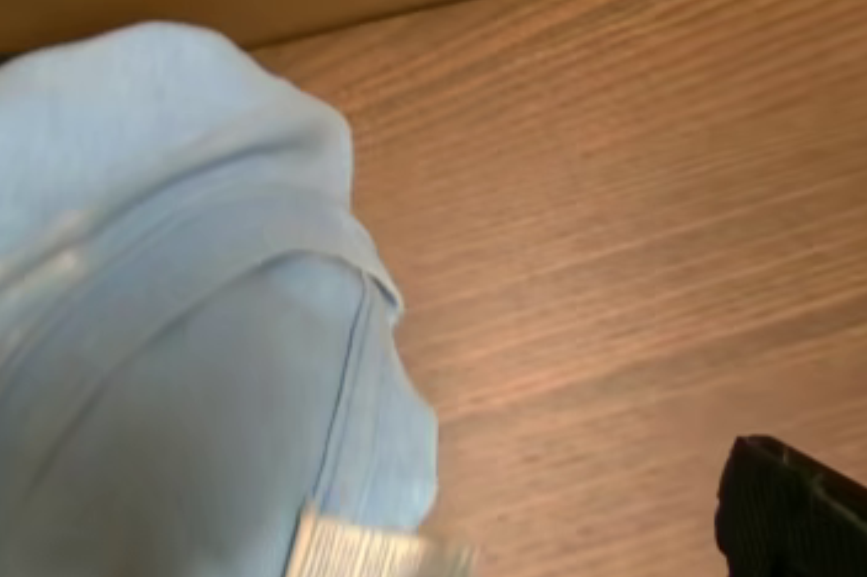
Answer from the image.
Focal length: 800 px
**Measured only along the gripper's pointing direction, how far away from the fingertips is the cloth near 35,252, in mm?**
Along the gripper's pointing direction, the cloth near 35,252 lies ahead of the fingertips by 54 millimetres.

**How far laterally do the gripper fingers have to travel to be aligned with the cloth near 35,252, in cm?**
The lateral offset of the cloth near 35,252 from the gripper fingertips is 5.5 centimetres to the left.

